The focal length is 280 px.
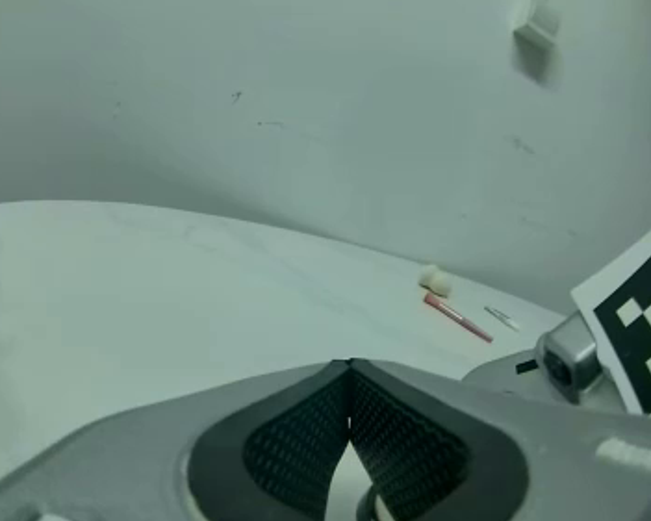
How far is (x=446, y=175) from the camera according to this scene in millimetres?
507

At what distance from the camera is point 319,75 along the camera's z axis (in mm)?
434

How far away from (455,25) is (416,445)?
632mm

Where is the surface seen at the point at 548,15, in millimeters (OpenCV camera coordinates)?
(441, -486, 328)

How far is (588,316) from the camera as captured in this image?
90 mm

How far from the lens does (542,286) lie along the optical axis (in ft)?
2.040

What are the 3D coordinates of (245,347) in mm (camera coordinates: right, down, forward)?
(-71, 78, 244)

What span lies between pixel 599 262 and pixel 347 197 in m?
0.780

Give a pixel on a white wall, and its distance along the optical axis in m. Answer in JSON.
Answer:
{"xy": [282, 32], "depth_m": 0.402}

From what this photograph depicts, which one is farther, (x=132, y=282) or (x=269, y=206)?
(x=269, y=206)

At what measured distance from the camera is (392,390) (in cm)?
8.5

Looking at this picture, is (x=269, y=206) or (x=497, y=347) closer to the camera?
(x=497, y=347)

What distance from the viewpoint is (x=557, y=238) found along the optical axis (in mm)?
568

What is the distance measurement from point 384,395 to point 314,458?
3.4 cm

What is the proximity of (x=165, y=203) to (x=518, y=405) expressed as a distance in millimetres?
606

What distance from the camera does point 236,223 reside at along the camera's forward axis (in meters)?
0.490

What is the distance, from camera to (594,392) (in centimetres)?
8.3

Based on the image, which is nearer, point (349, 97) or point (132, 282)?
point (132, 282)
